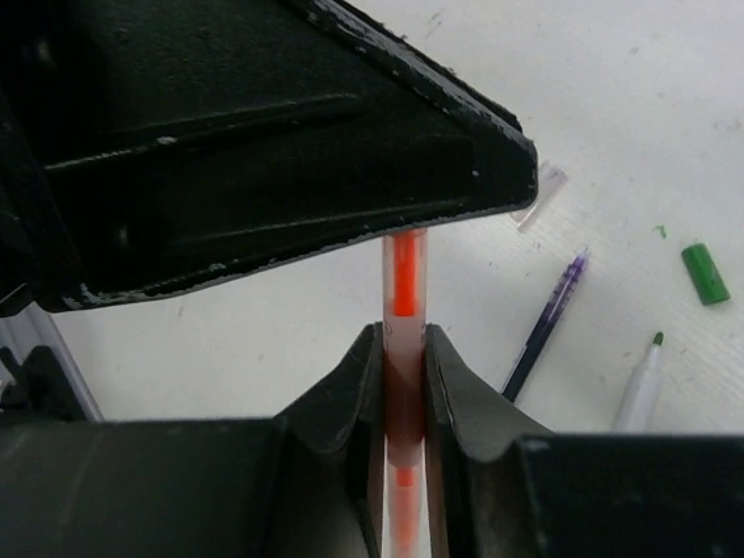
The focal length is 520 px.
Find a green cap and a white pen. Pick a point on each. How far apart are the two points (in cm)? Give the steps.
Green cap: pixel (711, 292), depth: about 25.3 cm
White pen: pixel (639, 401), depth: about 25.8 cm
Gap in the image plane: about 6.5 cm
Depth gap = 25.8 - 25.3 = 0.5 cm
Distance = sqrt(gap in the image plane^2 + depth gap^2) = sqrt(6.5^2 + 0.5^2) = 6.5 cm
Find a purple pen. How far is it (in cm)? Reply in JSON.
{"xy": [551, 311], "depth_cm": 28.6}
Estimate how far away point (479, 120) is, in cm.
8.9
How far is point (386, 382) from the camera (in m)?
0.122
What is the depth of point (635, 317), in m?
0.273
